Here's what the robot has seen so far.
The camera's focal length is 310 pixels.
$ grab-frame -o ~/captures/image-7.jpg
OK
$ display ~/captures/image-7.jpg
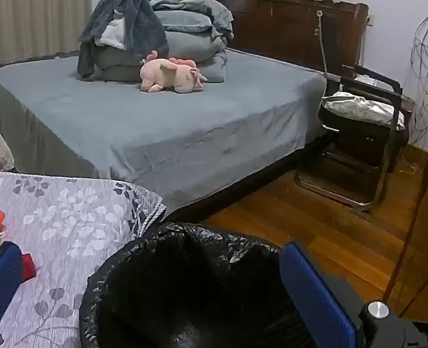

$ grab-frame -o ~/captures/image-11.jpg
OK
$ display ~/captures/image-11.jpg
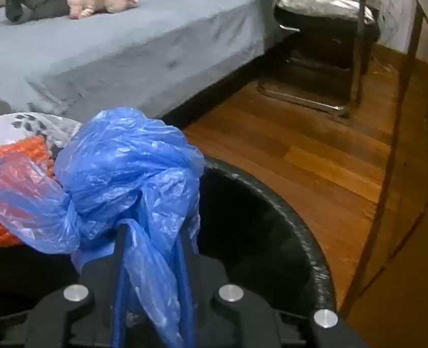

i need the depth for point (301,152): about 118 centimetres
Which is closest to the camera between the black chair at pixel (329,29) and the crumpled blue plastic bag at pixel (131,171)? the crumpled blue plastic bag
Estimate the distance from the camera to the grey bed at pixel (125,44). about 85 centimetres
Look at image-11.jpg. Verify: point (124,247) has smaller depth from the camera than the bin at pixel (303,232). yep
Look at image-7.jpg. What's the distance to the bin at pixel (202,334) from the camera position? about 47 centimetres
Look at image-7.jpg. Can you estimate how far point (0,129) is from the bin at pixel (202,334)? about 190 centimetres
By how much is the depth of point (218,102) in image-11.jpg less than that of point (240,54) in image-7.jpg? 96 centimetres
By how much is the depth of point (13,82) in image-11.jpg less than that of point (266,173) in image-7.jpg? 100 centimetres
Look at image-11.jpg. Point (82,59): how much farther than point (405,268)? about 34 centimetres
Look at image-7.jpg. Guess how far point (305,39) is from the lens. about 223 centimetres
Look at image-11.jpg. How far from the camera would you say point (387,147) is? about 123 centimetres
